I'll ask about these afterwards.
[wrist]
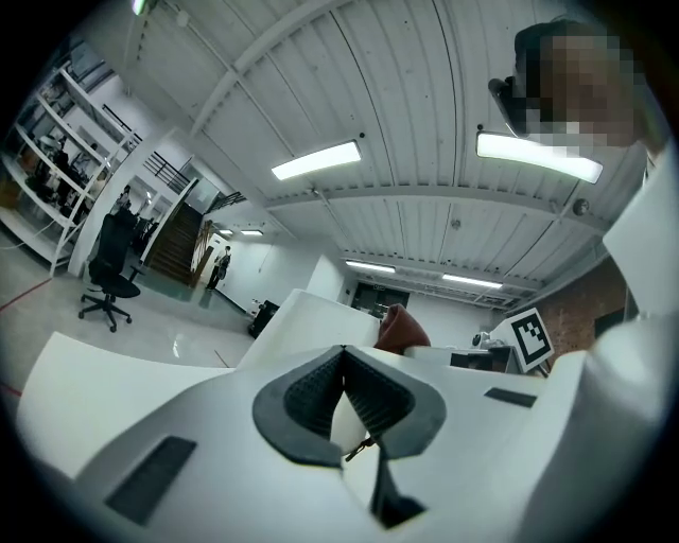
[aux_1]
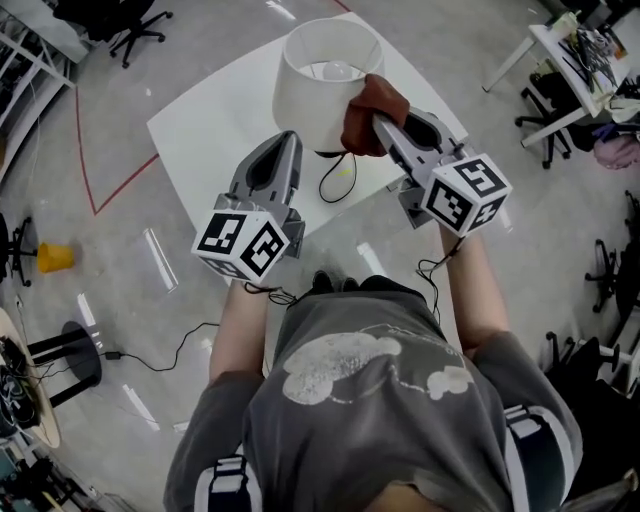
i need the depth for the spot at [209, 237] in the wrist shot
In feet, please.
about 14.4 ft
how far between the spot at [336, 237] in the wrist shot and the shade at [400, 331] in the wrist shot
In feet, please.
about 12.2 ft
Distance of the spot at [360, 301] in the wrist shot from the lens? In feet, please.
about 16.0 ft
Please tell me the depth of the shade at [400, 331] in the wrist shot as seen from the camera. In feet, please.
about 0.6 ft
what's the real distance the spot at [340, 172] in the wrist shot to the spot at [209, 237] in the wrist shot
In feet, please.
about 16.2 ft
